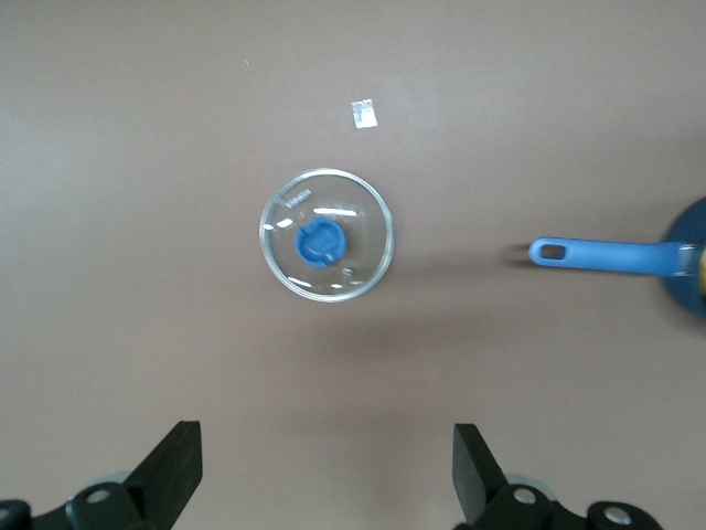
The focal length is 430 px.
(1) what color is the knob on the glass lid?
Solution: The knob is blue.
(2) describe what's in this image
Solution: A clear round lid with a blue knob and a small shiny scrap sit on a plain greyish-beige surface, with part of a blue-handled pan at the right edge and two black gripper fingers at the bottom.
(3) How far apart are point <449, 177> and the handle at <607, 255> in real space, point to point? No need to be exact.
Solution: 19 cm
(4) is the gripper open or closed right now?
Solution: The gripper is open, with its two black fingers spread well apart.
